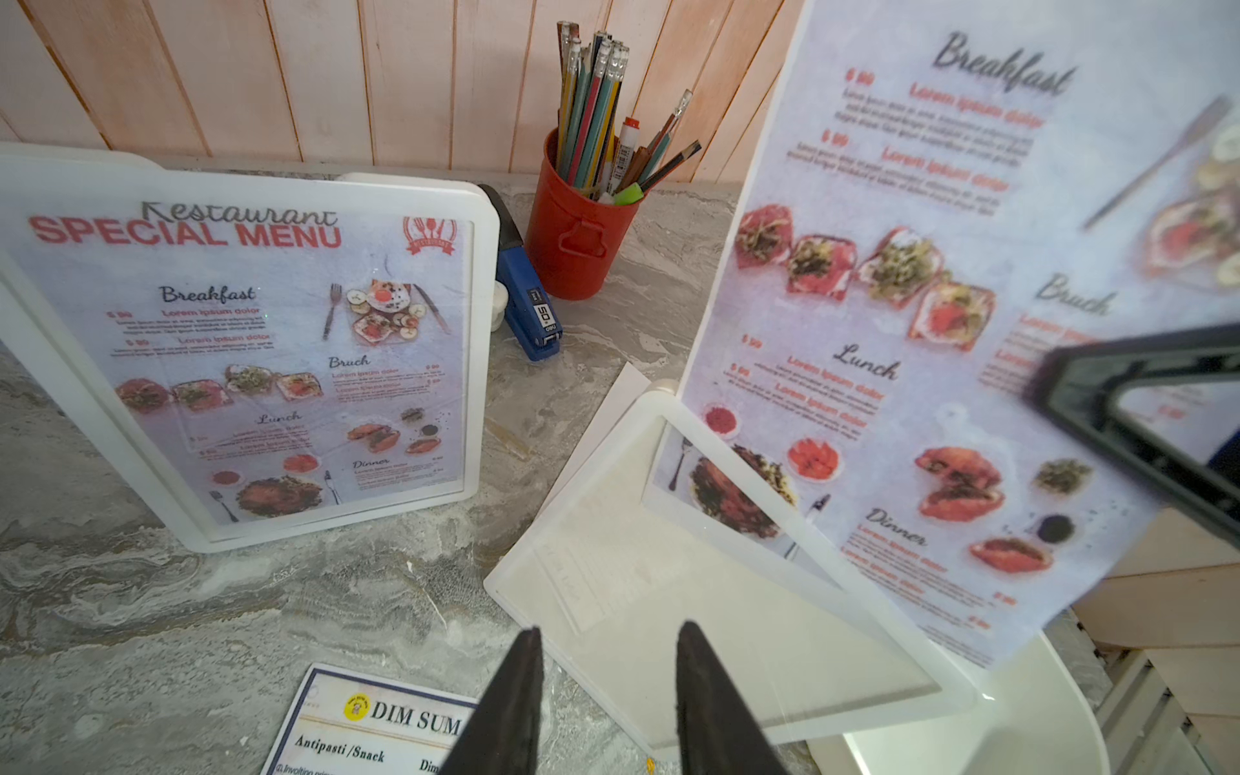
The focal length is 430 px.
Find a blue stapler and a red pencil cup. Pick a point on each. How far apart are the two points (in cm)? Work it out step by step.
Blue stapler: pixel (536, 327), depth ≈ 37.0 cm
Red pencil cup: pixel (575, 235), depth ≈ 36.8 cm
Difference in the image plane ≈ 8.0 cm
Depth difference = 37.0 - 36.8 = 0.2 cm
Total distance = √(difference in the image plane² + depth difference²) = √(8.0² + 0.2²) = 8.0 cm
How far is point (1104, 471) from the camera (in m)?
0.122
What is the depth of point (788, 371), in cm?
14.7
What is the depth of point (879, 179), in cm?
12.0
